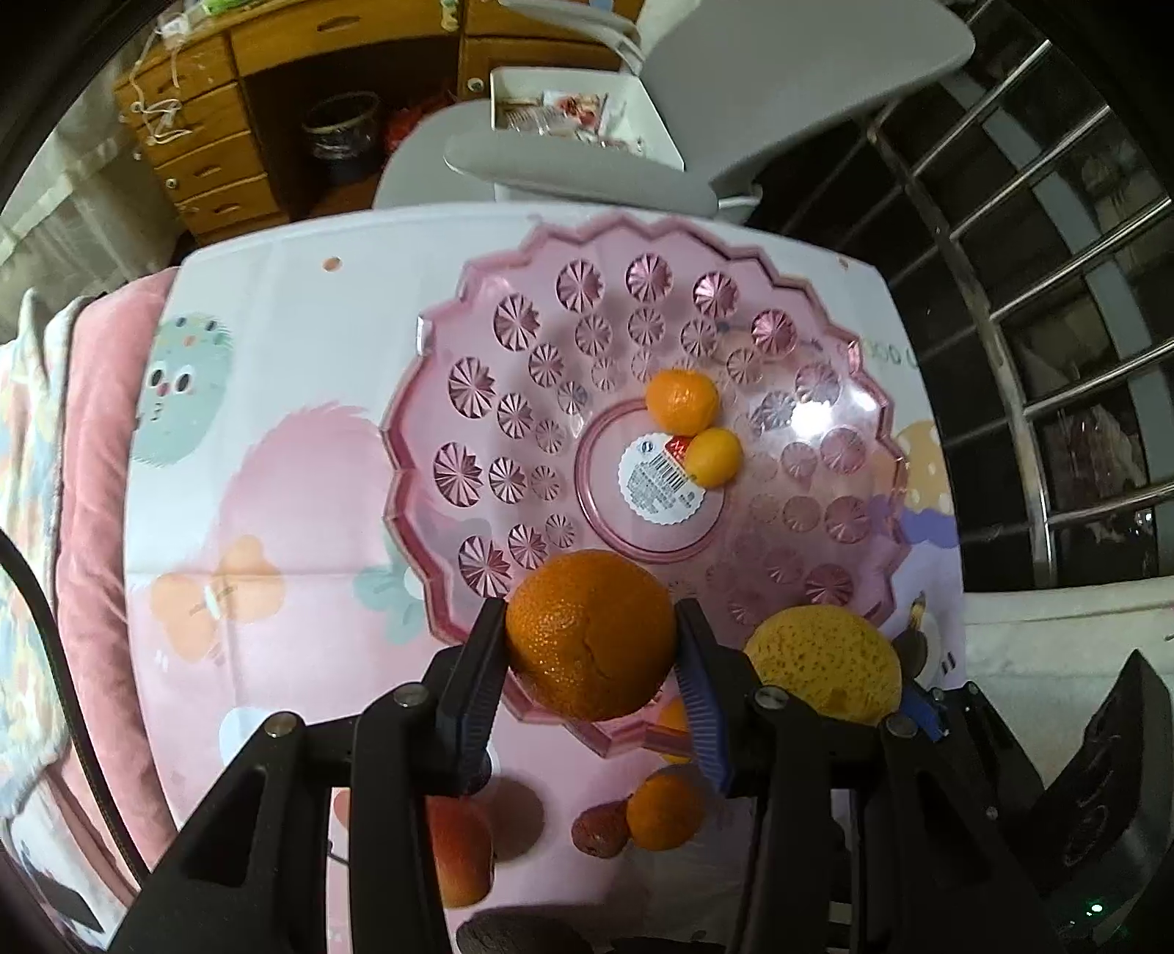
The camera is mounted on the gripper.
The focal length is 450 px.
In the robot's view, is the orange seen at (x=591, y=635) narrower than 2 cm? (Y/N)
N

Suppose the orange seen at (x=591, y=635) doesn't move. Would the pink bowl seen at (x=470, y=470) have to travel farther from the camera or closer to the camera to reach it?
closer

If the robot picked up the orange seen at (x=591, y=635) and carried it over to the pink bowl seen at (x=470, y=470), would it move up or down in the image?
up

